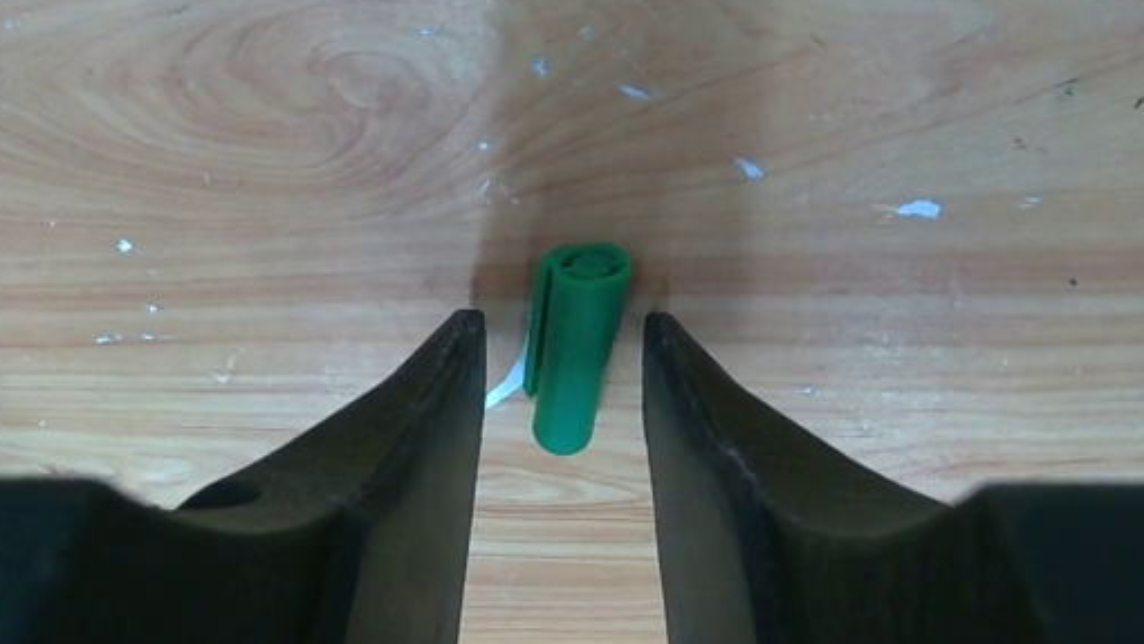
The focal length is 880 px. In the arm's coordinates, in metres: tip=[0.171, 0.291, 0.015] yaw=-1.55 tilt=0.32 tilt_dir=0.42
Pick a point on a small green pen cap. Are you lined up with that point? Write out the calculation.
Small green pen cap: at (584, 279)
Where the gripper would land: (532, 331)
Offset right in the image ≈ 0.009 m
Offset up in the image ≈ 0.015 m
Image right, in the arm's axes = (cos(yaw), sin(yaw)) = (cos(-1.55), sin(-1.55)) = (0.021, -1.000)
Image up, in the arm's axes = (-sin(yaw), cos(yaw)) = (1.000, 0.021)
Move = offset right · image right + offset up · image up = 0.009 · (0.021, -1.000) + 0.015 · (1.000, 0.021) = (0.015, -0.009) m
New position = tip + move = (0.171, 0.291) + (0.015, -0.009) = (0.186, 0.282) m
Distance to move = √(0.015² + (-0.009)²) = 0.017 m
Lined up (within 0.02 m)? 0.017 < 0.02, so yes
